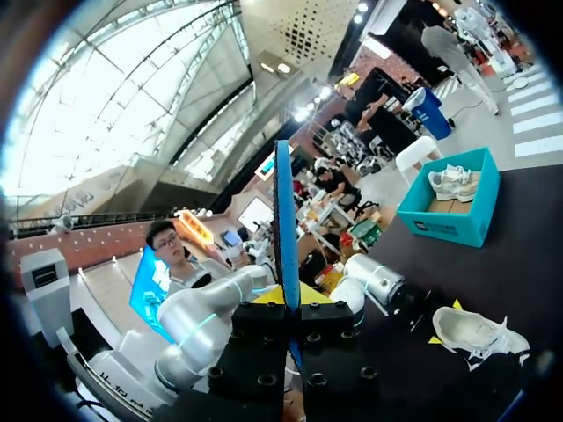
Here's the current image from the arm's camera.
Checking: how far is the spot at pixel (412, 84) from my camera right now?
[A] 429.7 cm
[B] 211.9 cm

A

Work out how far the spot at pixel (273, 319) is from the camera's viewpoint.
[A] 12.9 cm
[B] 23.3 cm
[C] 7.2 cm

C

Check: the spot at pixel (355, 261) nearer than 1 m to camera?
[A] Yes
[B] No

A

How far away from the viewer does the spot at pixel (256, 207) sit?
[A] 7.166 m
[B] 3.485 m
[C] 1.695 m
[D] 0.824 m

A

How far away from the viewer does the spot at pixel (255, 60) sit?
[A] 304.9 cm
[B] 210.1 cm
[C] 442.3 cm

C

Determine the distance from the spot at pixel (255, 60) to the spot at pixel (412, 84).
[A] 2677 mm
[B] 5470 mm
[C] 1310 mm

B

